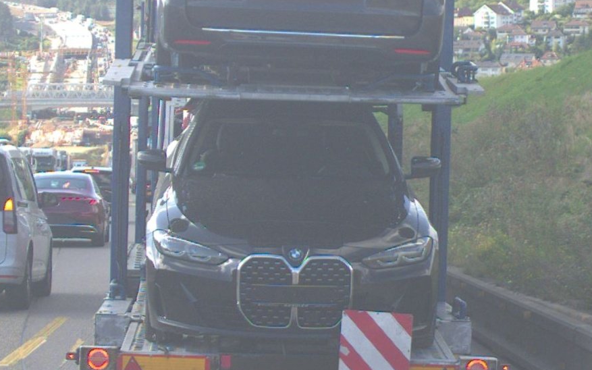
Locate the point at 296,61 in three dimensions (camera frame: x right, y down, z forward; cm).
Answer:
(0, -75, 1427)

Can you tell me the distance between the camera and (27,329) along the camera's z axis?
22494 millimetres

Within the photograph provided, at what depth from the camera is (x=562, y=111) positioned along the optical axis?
7071 centimetres

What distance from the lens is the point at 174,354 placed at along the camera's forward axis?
14.0m

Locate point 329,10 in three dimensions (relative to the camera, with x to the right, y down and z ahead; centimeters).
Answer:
(20, -106, 1418)

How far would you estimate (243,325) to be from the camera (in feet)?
45.3

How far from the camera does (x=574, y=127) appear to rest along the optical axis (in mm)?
62568

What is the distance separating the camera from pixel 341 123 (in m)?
15.6

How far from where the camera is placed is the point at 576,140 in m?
57.8

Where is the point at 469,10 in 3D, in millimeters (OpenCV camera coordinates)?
(1068, -1068, 14269)

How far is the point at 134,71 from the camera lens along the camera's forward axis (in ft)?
52.0

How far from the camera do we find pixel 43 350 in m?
19.7
